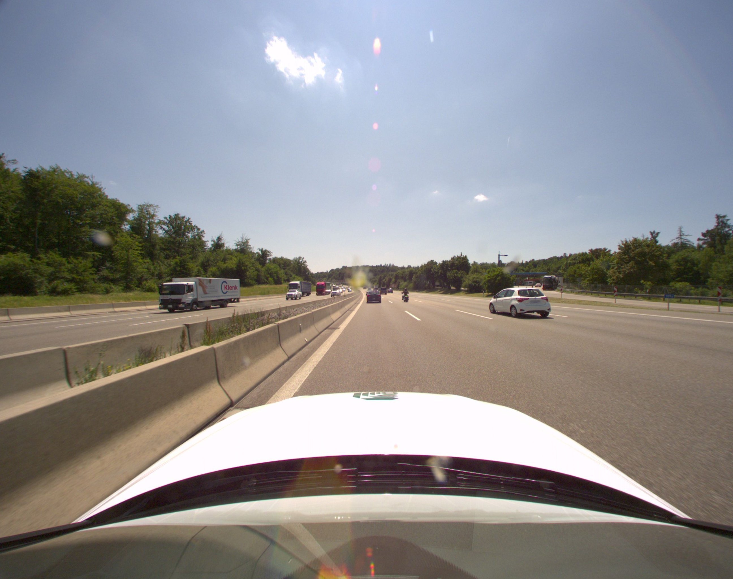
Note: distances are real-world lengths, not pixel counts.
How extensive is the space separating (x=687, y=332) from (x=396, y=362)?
30.9 ft

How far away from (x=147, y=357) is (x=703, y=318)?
61.5ft

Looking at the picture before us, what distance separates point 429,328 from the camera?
10613 mm

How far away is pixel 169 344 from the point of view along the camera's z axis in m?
5.51

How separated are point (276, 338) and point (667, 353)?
8.59 m

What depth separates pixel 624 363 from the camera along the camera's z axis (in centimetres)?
526

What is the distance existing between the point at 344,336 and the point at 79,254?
3210 inches

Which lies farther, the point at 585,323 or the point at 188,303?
the point at 188,303

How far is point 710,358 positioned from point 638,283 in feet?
162

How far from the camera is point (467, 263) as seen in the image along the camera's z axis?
78.8 meters

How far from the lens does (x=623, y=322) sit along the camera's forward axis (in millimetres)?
10990

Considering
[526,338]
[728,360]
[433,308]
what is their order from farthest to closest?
1. [433,308]
2. [526,338]
3. [728,360]

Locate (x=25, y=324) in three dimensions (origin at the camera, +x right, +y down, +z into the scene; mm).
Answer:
(-20649, 2153, 16356)

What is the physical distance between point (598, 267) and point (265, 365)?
6778cm

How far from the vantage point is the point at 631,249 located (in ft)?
138

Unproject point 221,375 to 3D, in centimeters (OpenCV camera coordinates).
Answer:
(-207, 119, 378)

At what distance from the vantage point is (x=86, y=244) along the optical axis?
61340 mm

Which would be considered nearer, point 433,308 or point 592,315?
point 592,315

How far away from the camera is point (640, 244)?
41.6 metres

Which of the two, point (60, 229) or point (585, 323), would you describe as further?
point (60, 229)

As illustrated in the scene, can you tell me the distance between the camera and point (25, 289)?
36728 millimetres

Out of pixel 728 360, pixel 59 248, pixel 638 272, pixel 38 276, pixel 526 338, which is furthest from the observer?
pixel 59 248

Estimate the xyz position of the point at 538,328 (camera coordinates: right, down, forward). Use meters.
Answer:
(5.93, 1.44, 9.76)
